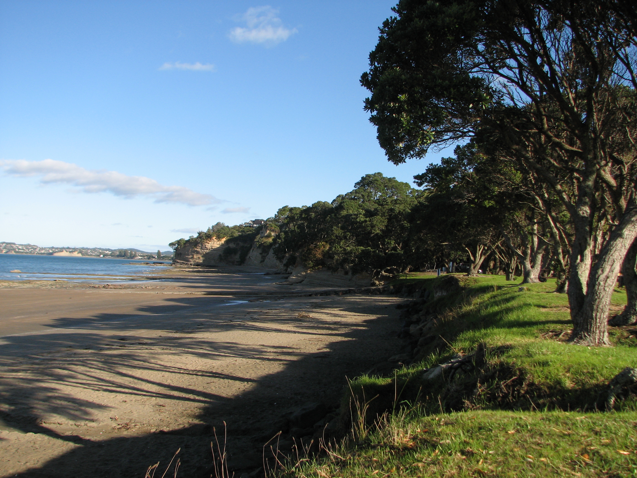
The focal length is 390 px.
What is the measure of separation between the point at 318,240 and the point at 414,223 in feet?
94.1

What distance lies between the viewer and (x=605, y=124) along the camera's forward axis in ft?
31.4

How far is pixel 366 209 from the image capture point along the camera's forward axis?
4916 centimetres

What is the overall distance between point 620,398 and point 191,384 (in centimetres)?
855

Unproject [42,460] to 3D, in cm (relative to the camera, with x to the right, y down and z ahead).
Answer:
(-430, 344, 612)

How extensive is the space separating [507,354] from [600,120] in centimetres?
742

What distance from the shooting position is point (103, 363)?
37.8 ft

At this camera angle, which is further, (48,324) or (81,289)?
(81,289)

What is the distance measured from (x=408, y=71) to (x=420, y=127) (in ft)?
4.72

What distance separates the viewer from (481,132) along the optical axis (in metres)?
9.52

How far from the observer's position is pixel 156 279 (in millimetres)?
59312

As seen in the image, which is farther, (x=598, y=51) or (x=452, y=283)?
(x=452, y=283)

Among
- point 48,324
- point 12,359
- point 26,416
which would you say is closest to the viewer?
point 26,416

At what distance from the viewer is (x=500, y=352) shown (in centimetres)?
598

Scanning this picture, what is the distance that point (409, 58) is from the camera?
885 centimetres

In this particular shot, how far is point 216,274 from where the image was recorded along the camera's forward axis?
77875 mm

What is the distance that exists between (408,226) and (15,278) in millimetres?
50624

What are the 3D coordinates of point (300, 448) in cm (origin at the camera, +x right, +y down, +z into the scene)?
(-29, 328, 614)

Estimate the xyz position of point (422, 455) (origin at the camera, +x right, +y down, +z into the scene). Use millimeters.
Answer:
(947, 1964, 3566)

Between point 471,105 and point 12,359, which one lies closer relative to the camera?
point 471,105

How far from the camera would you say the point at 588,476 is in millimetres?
2898

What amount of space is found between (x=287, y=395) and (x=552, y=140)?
8.13 metres

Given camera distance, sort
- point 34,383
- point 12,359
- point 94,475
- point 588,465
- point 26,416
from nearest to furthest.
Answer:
point 588,465, point 94,475, point 26,416, point 34,383, point 12,359
